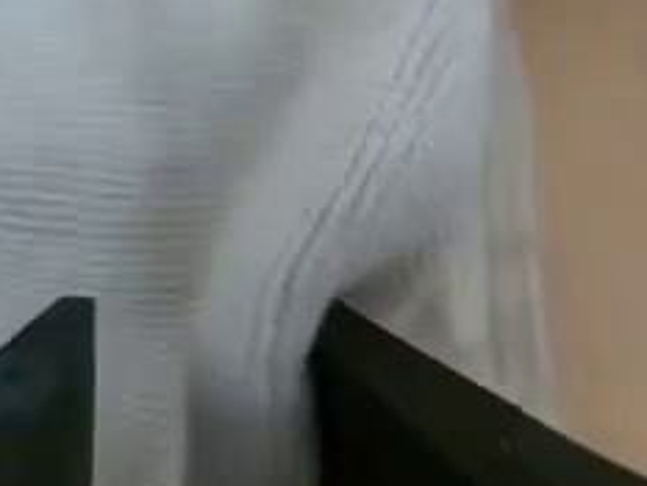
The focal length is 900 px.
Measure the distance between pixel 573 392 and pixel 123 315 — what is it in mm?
86

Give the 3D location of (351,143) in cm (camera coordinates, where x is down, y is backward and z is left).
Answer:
(-1.2, -10.9, -0.3)

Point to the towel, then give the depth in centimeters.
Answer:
(40,93), 13.8 centimeters

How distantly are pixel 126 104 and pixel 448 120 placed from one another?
1.96 inches

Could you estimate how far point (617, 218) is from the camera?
18.1 centimetres

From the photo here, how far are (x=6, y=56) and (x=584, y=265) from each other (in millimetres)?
111

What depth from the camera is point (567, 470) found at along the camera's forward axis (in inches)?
2.70

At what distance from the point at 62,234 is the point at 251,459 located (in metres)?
0.052

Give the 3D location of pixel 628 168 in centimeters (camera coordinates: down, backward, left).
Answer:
(-1.5, -18.3, -5.5)

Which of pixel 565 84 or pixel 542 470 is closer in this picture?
pixel 542 470

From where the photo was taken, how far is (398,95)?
0.365 ft

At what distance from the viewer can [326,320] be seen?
0.322 feet

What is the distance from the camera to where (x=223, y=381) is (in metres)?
0.104

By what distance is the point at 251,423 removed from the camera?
0.103 meters

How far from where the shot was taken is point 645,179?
0.182 meters

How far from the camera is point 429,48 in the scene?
11.4cm
